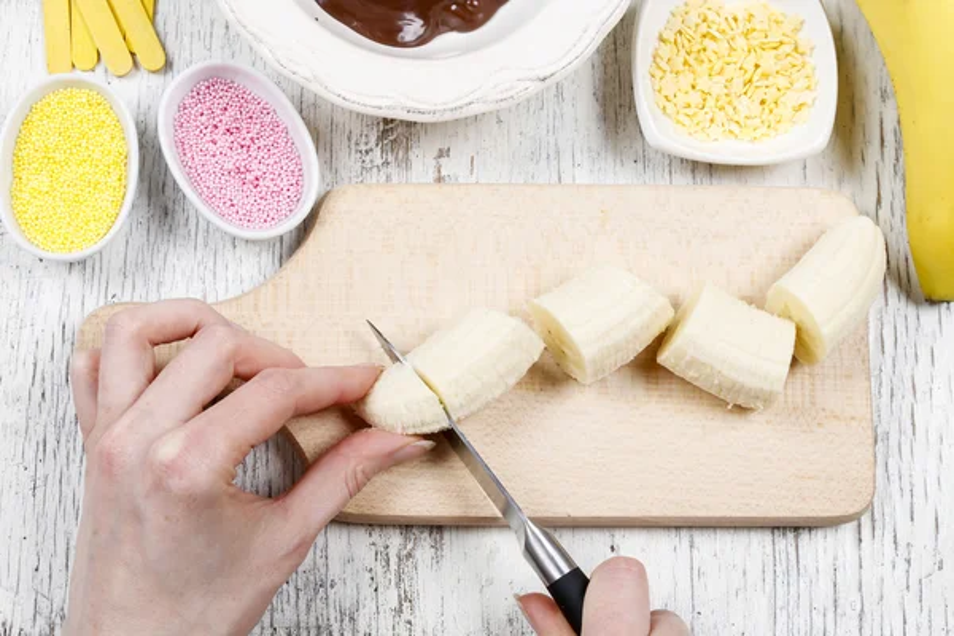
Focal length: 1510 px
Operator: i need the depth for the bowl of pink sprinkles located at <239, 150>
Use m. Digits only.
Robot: 0.54
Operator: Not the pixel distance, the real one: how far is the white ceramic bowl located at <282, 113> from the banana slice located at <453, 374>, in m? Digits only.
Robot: 0.12
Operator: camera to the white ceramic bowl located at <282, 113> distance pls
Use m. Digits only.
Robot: 0.55
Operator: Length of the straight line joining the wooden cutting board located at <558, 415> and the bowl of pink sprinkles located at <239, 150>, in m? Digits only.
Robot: 0.15
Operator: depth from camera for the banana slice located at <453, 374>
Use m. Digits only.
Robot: 0.50
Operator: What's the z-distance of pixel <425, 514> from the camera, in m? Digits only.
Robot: 0.52
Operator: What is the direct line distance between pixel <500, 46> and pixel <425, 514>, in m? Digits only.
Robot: 0.16
